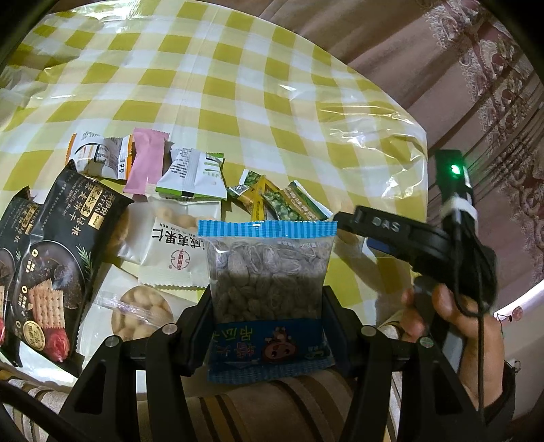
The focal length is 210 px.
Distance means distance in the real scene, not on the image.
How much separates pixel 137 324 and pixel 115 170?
4.70 inches

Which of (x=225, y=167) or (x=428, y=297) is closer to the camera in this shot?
(x=428, y=297)

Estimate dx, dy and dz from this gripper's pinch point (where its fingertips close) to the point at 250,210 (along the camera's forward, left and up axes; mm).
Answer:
(43, 16, 54)

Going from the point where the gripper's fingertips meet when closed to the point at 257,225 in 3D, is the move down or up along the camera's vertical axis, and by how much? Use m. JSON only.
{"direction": "up", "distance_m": 0.038}

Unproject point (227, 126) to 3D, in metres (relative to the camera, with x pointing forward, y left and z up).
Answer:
(0.240, 0.053, 0.137)

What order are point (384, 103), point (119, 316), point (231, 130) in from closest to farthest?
point (119, 316) < point (231, 130) < point (384, 103)

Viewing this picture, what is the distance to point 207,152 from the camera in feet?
0.666

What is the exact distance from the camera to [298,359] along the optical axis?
9.2 cm

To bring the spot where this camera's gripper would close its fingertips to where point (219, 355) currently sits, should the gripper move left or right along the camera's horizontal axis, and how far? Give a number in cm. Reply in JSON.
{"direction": "left", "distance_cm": 2.3}

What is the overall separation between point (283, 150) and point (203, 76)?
0.633 feet

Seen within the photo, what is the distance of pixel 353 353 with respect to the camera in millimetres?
61

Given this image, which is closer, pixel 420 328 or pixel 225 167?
pixel 420 328

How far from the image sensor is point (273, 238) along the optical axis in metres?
0.095

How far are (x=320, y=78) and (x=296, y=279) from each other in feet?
1.504

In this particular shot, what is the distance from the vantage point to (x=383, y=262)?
0.250 metres

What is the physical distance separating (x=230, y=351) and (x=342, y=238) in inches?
7.11

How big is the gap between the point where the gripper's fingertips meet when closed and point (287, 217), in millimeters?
57

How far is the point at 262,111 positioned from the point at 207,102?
0.302 feet

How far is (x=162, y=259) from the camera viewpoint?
11.5 centimetres

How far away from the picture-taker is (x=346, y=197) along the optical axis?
282 millimetres

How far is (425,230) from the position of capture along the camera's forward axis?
0.376ft

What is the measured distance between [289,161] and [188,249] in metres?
0.188

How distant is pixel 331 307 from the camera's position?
3.45 inches

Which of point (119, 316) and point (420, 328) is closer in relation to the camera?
point (119, 316)

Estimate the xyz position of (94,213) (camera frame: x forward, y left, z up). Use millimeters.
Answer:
(92, 103, 12)

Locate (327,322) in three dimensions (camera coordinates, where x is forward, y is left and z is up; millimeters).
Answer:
(89, -27, -42)

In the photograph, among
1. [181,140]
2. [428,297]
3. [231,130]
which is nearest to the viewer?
[428,297]
